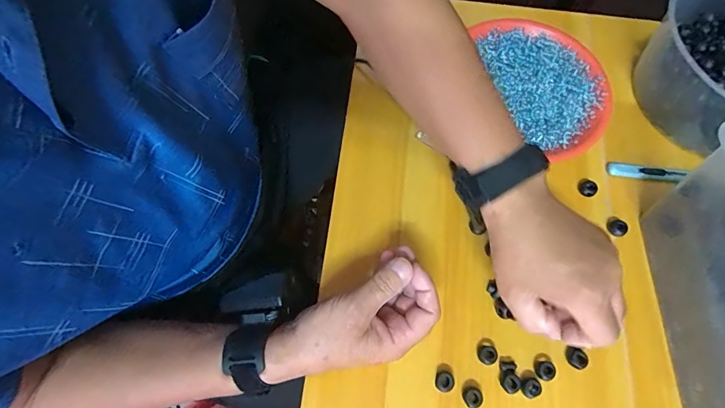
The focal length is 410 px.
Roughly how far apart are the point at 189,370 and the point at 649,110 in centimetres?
56.2

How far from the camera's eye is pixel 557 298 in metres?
0.29

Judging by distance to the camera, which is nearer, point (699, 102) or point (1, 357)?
point (1, 357)

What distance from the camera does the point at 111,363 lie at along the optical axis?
12.91 inches

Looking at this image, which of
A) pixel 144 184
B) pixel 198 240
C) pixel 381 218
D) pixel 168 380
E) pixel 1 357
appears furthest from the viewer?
pixel 381 218

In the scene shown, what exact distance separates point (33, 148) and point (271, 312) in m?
0.21

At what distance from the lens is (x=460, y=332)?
39.1cm

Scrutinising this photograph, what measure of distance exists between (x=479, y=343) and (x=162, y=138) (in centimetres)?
32.5

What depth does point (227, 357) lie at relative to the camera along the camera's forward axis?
0.33m

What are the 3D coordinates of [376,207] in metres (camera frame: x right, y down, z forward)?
(0.014, 0.004, 0.433)

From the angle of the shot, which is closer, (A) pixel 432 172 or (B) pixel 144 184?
(B) pixel 144 184

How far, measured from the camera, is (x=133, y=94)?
0.25 meters

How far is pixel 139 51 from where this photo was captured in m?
0.24

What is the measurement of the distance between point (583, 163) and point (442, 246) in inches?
7.39

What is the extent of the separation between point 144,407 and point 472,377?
28.0 centimetres

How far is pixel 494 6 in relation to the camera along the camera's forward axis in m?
0.54

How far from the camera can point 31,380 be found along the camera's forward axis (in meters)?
0.31

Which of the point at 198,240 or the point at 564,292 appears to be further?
the point at 198,240

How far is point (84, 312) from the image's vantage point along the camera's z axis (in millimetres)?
280

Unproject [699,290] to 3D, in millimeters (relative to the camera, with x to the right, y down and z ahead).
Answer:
(299, 77, 360)

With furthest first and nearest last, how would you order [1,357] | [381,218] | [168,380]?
1. [381,218]
2. [168,380]
3. [1,357]

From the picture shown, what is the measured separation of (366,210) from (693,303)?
1.026ft

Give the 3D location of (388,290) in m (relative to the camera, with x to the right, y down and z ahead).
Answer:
(0.021, 0.070, 0.330)
